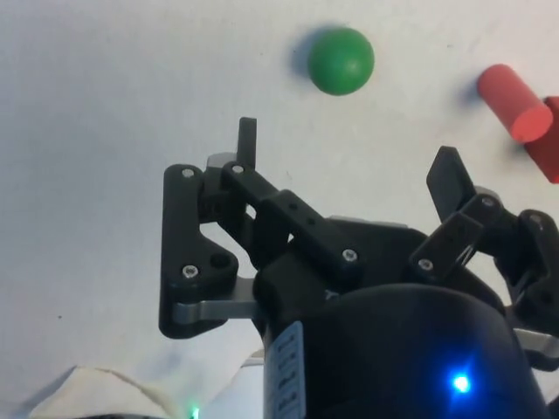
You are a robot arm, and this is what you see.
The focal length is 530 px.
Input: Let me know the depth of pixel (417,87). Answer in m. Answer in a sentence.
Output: In camera coordinates, pixel (417,87) has a depth of 0.402 metres.
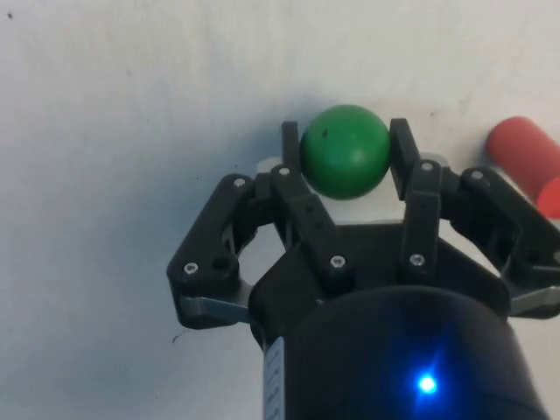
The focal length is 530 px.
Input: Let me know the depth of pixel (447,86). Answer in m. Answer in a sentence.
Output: In camera coordinates, pixel (447,86) has a depth of 0.283 metres.
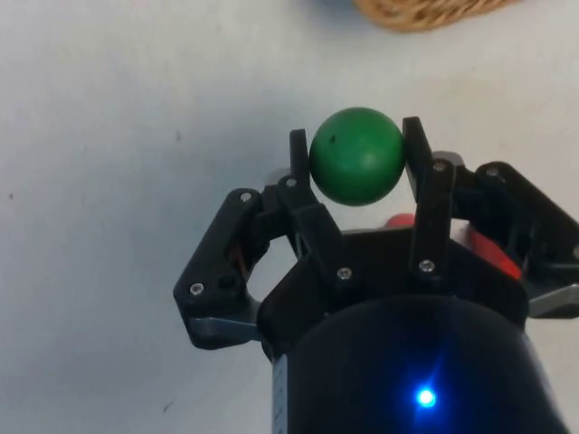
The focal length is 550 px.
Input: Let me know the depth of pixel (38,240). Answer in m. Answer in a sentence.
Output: In camera coordinates, pixel (38,240) has a depth of 0.375 metres.
